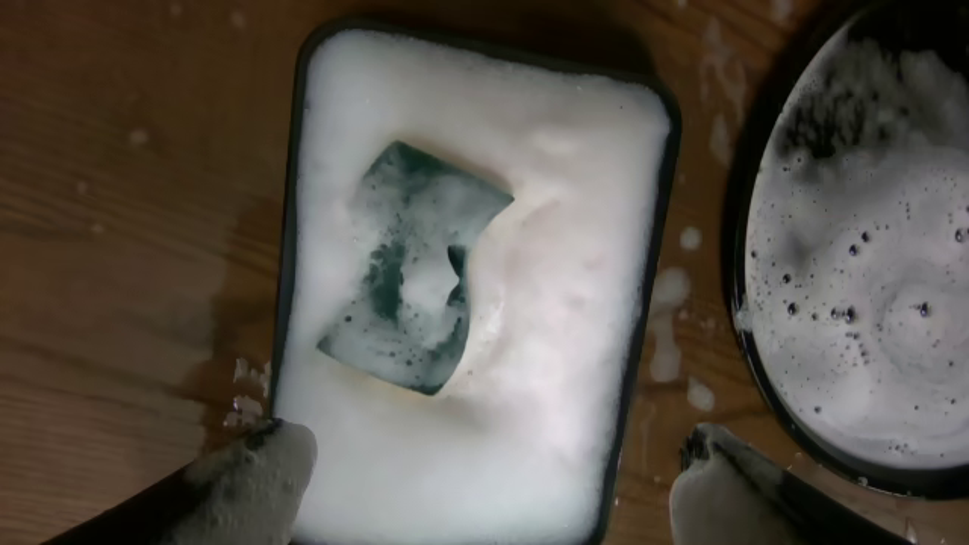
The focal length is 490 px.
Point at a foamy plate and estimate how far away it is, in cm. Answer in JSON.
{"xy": [916, 28], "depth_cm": 29.3}
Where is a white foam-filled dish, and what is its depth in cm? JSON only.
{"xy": [470, 464], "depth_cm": 26.7}
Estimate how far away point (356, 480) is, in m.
0.258
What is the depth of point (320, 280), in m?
0.244
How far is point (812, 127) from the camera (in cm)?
29.6
